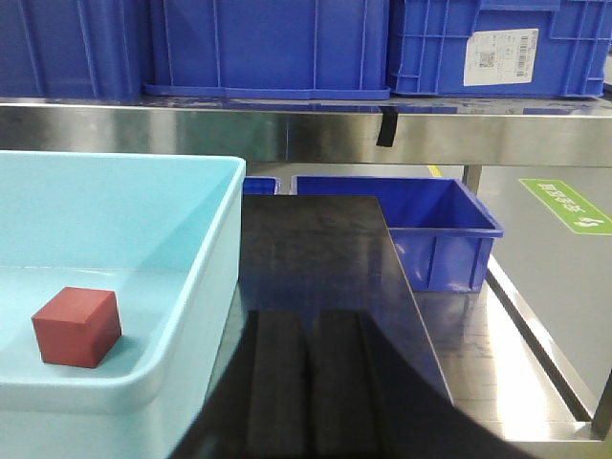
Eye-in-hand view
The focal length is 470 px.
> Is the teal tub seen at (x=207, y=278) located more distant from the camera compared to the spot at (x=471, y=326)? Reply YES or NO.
NO
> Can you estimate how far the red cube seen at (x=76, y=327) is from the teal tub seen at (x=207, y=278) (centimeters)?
10.3
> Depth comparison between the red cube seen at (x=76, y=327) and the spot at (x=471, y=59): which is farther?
spot at (x=471, y=59)
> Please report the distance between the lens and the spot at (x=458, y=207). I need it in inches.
52.5
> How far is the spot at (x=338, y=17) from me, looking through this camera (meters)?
0.643
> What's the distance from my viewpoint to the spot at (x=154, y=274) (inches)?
15.2
